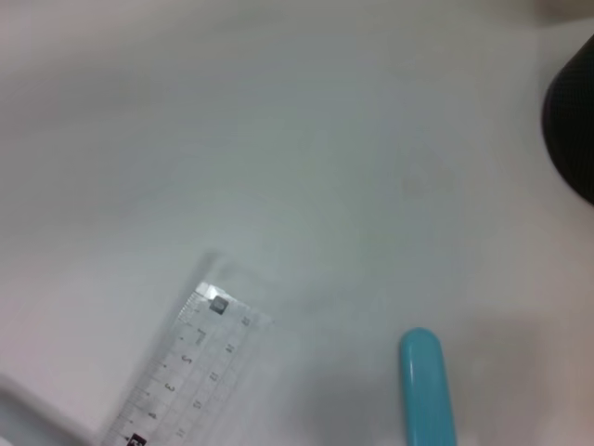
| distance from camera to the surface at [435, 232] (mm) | 219 |
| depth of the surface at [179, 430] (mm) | 193 |
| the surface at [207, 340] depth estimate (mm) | 201 |
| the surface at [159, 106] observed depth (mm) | 229 |
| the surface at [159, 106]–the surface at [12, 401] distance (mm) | 121 |
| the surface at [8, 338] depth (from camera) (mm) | 201 |
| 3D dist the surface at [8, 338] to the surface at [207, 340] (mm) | 70 |
